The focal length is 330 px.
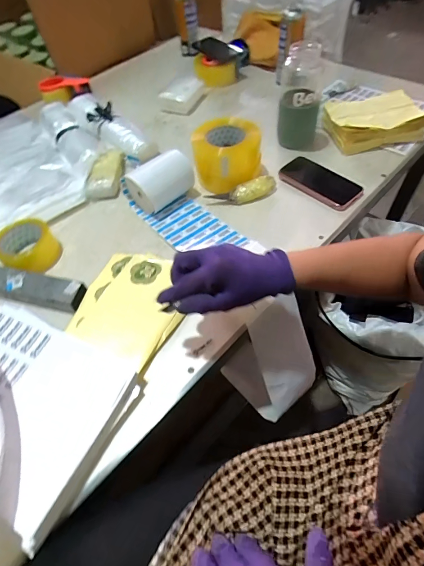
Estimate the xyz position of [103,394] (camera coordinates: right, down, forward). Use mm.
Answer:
(-146, 150, 441)

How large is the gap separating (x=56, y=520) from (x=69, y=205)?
53.9 cm

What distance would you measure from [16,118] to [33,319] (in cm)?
65.1

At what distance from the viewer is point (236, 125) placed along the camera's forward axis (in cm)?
68.5

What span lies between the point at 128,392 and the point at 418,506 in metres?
0.331

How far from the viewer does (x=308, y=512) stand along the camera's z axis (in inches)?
14.14

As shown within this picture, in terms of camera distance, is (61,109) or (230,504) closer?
(230,504)

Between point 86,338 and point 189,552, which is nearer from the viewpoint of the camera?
point 189,552

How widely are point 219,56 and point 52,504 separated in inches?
46.69

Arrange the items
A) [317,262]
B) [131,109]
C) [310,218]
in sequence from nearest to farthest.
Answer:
[317,262] < [310,218] < [131,109]

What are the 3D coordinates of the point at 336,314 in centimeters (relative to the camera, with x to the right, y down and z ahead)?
(26.3, 6.6, 68.9)

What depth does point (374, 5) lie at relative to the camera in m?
1.902

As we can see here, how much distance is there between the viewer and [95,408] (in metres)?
0.432

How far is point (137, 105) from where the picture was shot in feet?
2.971

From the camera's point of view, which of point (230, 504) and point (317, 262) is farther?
point (317, 262)

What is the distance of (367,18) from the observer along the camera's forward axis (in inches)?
72.28

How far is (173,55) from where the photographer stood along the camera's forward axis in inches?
36.00

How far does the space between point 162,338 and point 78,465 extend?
0.189 metres

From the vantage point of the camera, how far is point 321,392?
86.7 centimetres

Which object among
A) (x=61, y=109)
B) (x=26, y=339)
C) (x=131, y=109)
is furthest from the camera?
(x=131, y=109)

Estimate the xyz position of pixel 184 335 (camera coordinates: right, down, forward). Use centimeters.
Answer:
(-4.2, 8.1, 50.1)

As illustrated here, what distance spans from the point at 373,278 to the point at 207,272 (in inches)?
8.89

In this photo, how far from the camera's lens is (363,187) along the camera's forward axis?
0.639 m
